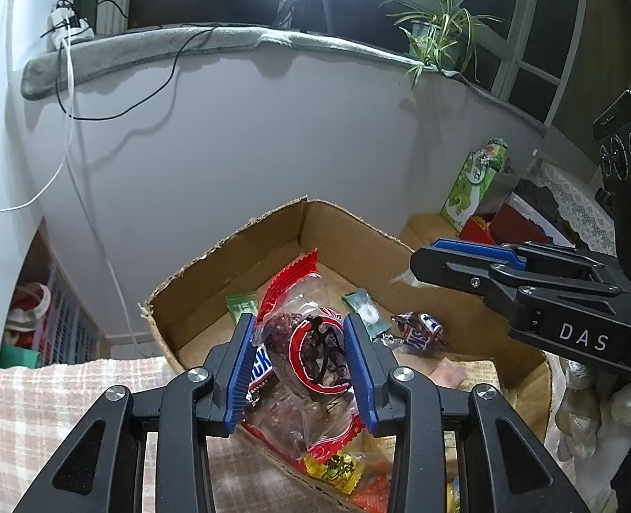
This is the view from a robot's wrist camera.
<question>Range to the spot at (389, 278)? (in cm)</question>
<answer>23.2 centimeters</answer>
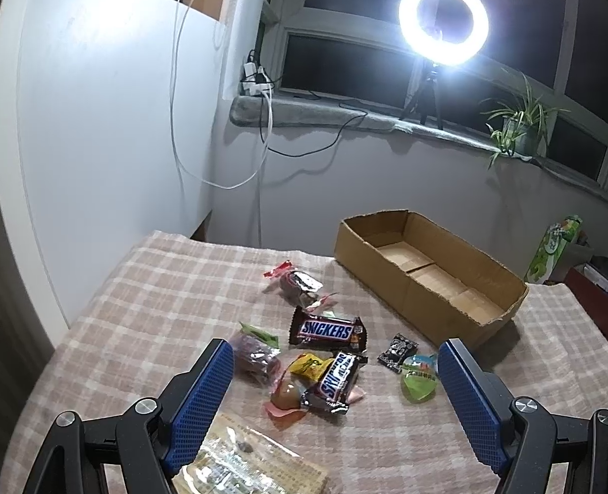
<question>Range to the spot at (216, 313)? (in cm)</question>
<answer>34.1 centimeters</answer>
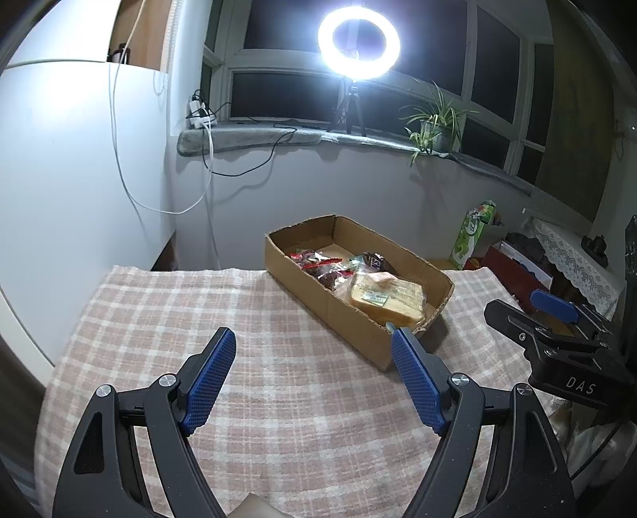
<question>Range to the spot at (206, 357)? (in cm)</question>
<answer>8.5 centimeters</answer>
